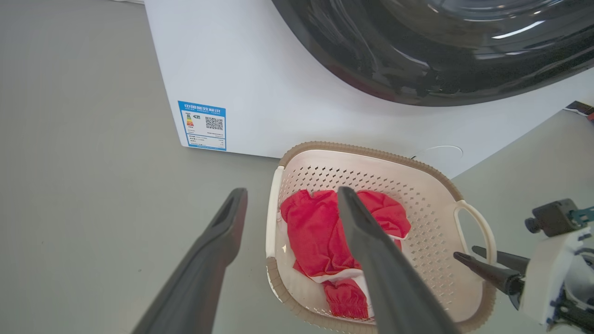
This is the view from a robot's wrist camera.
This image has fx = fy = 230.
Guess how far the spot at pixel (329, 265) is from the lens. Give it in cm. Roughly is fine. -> 35cm
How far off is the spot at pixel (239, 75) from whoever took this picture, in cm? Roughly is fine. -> 29cm
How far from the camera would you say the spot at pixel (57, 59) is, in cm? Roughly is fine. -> 47cm
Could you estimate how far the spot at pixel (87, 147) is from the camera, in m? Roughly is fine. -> 0.40m
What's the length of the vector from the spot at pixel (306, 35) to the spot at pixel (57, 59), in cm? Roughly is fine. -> 61cm
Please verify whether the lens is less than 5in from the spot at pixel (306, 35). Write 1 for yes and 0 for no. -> 0
